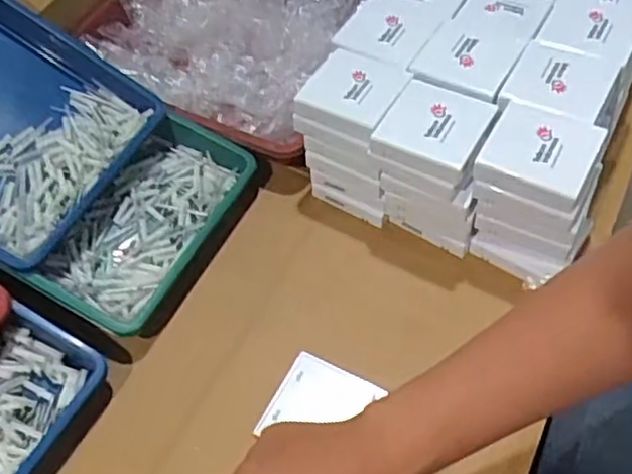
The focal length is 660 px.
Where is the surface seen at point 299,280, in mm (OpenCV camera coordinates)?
(-16, 42, 638)

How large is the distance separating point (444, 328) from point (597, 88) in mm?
255

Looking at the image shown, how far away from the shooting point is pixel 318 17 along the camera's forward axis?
0.791 m

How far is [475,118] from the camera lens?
603 millimetres

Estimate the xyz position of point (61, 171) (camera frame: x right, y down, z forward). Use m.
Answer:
(-0.254, -0.065, 0.655)

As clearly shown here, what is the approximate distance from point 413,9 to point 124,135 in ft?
1.093

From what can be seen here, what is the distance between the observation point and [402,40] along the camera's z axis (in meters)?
0.662

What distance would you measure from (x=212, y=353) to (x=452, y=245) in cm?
25.3

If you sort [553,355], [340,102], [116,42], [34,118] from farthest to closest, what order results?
[116,42]
[34,118]
[340,102]
[553,355]

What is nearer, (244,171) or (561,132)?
(561,132)

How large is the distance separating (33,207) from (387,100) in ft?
1.161

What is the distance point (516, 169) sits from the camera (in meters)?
0.561

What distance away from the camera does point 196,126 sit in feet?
2.307

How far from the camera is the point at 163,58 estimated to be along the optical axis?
0.779 meters

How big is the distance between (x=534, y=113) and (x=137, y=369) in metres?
0.425

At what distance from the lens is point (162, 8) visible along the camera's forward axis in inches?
33.06

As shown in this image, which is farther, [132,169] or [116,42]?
[116,42]

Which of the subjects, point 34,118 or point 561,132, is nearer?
point 561,132

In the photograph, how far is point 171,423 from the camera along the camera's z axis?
596 mm

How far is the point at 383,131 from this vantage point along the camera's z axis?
1.933ft

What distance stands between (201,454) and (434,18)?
0.487 meters

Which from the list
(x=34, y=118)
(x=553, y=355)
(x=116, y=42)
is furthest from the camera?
(x=116, y=42)

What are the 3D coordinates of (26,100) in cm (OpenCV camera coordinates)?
(-30.2, -14.3, 68.2)
